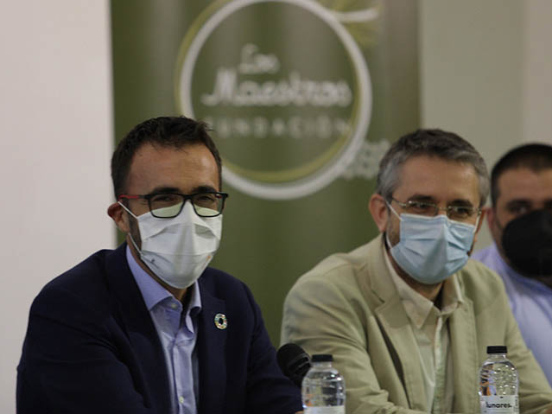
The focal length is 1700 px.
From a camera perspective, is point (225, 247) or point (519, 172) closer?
point (519, 172)

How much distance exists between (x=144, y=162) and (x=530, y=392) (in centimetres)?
175

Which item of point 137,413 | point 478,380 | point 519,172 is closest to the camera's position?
point 137,413

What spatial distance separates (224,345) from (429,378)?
953 mm

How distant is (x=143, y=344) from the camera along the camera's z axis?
14.7 feet

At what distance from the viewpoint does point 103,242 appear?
26.8 ft

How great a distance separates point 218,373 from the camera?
4686mm

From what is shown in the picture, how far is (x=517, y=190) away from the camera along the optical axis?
23.9 ft

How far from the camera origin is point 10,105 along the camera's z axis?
762cm

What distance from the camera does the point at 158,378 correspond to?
176 inches

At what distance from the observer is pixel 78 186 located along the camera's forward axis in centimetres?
801

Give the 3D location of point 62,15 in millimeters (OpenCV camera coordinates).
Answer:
(-1005, -899, 7997)

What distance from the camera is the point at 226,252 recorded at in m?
8.65

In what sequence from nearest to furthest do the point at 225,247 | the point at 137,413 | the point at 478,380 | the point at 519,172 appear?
the point at 137,413 → the point at 478,380 → the point at 519,172 → the point at 225,247

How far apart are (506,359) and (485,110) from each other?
5522mm

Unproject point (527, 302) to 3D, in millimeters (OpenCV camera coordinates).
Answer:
(1036, 395, 7016)

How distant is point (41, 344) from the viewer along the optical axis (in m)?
4.36

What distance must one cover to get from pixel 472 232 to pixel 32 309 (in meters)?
1.74

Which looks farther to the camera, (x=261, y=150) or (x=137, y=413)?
(x=261, y=150)

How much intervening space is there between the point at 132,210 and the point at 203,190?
220mm

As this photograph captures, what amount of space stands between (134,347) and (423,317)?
1.46m

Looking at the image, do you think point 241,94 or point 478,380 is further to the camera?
point 241,94

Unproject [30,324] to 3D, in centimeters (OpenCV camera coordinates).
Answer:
(-64, 31, 446)
